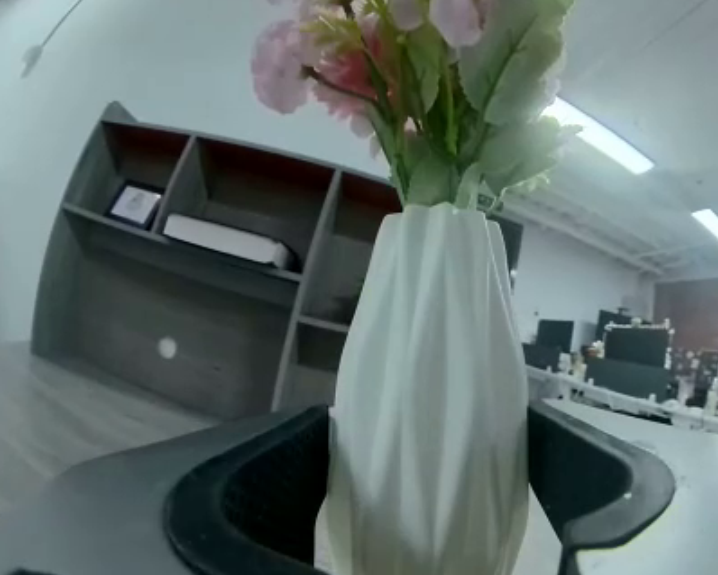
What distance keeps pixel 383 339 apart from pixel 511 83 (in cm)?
10.7

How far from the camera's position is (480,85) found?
0.08 m

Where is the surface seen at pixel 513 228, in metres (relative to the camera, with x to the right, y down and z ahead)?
(2.128, -0.837, 3.340)

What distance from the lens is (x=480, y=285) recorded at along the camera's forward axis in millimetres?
84

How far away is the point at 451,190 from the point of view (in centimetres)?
9.6

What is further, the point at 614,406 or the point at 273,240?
the point at 614,406

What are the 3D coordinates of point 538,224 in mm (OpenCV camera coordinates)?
(2437, -873, 3156)

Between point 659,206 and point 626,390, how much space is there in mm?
2300

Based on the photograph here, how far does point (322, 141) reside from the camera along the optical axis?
2.021 feet

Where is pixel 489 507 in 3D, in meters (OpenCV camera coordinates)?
(0.039, 0.075, 0.070)

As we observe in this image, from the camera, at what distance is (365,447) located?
84 mm

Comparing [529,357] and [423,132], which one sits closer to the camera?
[423,132]

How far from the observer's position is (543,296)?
312.5 cm

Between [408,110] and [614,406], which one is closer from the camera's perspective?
[408,110]

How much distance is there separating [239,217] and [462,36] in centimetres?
62.2

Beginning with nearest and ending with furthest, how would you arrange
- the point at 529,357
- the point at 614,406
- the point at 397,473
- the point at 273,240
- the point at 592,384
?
the point at 397,473
the point at 273,240
the point at 614,406
the point at 592,384
the point at 529,357

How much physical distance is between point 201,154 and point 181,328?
377 millimetres

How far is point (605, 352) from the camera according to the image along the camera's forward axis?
1.73 m

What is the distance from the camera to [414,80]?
8.8cm

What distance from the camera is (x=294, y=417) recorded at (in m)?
0.09

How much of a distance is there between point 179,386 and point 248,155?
0.52 meters

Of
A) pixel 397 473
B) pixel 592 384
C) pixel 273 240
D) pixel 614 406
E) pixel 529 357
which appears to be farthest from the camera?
pixel 529 357

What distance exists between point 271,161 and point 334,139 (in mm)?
183
